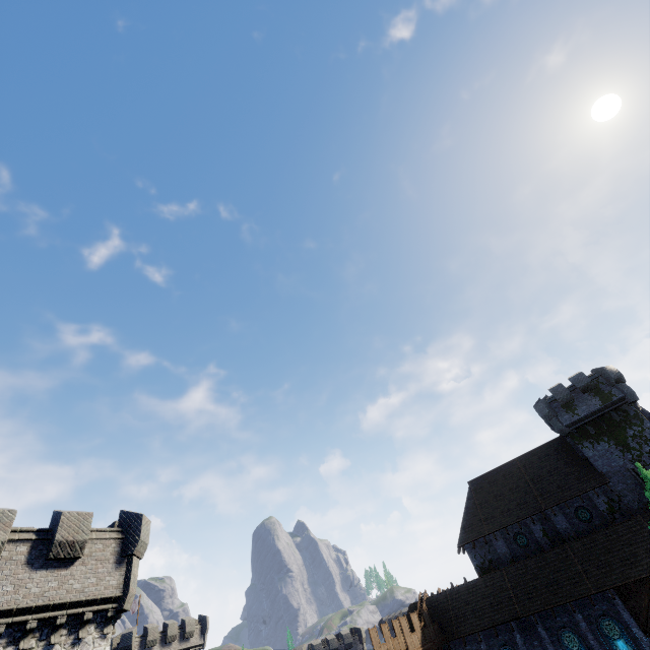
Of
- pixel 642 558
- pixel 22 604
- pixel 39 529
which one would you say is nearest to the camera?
pixel 22 604

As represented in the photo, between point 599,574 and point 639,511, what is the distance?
21.6 ft

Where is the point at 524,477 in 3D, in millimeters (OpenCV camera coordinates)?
(21012, 16094, 34219)

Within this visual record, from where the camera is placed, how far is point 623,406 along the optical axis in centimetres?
3048

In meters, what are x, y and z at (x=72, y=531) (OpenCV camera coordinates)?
(-11.61, 9.51, 14.95)

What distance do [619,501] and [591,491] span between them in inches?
73.0

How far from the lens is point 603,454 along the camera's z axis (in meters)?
30.0

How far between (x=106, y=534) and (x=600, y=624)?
3435 centimetres

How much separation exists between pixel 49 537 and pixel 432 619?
3339cm

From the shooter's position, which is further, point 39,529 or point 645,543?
point 645,543

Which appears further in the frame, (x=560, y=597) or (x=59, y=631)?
(x=560, y=597)

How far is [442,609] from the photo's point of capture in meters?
30.9

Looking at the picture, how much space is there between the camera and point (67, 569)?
14.4 metres

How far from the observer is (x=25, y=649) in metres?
12.5

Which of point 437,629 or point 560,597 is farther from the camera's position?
point 437,629

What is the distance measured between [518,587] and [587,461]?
43.1 feet

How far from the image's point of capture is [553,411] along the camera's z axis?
33031 mm

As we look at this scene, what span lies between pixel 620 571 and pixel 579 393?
47.7 feet

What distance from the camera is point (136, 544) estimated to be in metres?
16.5

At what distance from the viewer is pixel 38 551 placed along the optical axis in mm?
14086

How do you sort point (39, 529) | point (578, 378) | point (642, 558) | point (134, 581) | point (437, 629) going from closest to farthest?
1. point (39, 529)
2. point (134, 581)
3. point (642, 558)
4. point (437, 629)
5. point (578, 378)

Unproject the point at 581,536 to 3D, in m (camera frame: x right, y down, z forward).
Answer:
(22.60, 18.66, 28.64)

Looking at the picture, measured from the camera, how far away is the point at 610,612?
2394cm
